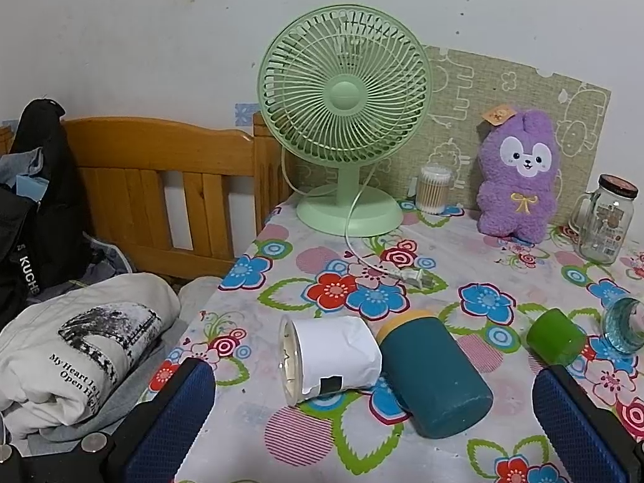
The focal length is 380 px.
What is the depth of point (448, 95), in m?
0.618
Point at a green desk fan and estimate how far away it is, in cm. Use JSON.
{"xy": [346, 110], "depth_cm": 43.9}
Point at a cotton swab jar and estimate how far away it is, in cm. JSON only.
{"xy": [434, 189], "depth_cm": 65.6}
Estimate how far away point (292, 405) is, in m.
0.305
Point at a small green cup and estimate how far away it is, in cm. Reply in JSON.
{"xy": [555, 336], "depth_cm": 35.2}
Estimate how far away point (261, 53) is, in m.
0.607
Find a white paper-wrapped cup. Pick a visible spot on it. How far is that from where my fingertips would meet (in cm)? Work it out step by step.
Where the fingertips would meet: pixel (370, 351), depth ≈ 13.1 cm
White paper-wrapped cup: pixel (327, 359), depth ≈ 28.7 cm
Ahead = object depth - fingertip depth = 28.7 - 13.1 = 15.6 cm
Right of the fingertips ≈ -3.3 cm
Down from the fingertips ≈ 4.9 cm
Straight-line distance = √(ahead² + right² + down²) = √(15.6² + (-3.3)² + 4.9²) = 16.7 cm
